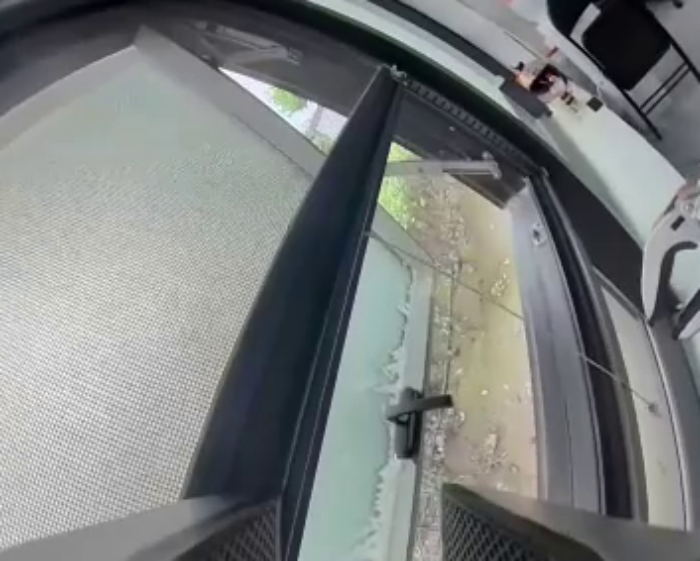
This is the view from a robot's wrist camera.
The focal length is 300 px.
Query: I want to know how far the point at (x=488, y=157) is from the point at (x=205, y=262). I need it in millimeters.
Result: approximately 507 mm
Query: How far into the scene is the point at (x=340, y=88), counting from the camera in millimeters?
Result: approximately 503 mm
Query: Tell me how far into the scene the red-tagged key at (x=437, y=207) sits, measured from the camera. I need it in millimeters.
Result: no red-tagged key in view
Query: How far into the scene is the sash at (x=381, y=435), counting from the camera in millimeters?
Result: approximately 439 mm
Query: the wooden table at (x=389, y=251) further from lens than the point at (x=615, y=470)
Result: not found
